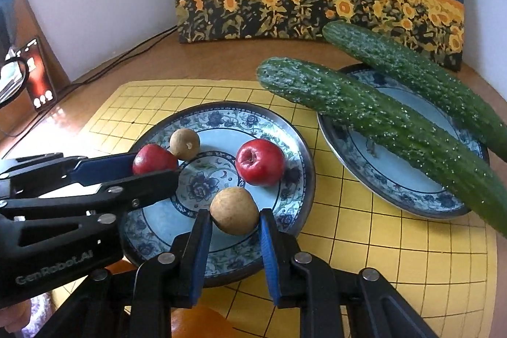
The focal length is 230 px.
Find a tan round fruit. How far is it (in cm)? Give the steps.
Position in the image: (184, 143)
Opposite edges: (173, 132), (196, 155)
Apparent span = sqrt((196 - 173)^2 + (155 - 132)^2) = 33 px
True span ≈ 2.5 cm
Distance from the camera = focal length * true span / apparent span = 230 * 2.5 / 33 = 17.4 cm
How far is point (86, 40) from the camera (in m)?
0.36
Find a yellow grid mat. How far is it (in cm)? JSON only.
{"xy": [382, 259], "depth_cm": 10.6}
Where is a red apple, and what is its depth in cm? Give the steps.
Position in the image: (260, 162)
Opposite edges: (235, 159), (285, 164)
Apparent span = sqrt((285 - 235)^2 + (164 - 159)^2) = 50 px
True span ≈ 3.0 cm
Distance from the camera = focal length * true span / apparent span = 230 * 3.0 / 50 = 13.8 cm
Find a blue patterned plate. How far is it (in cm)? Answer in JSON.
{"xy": [294, 139], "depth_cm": 15.6}
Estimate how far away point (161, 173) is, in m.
0.13
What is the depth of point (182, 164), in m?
0.17
